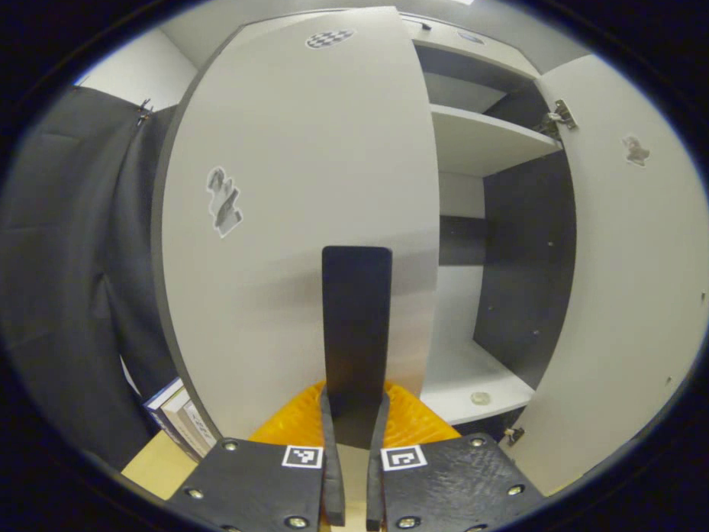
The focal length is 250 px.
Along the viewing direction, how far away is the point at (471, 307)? 21.9 inches
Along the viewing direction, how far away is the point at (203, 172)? 7.4 inches
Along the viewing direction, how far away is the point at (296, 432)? 3.0 inches
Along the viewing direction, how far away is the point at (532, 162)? 12.8 inches
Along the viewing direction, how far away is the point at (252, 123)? 7.3 inches
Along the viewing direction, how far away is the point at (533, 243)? 14.3 inches
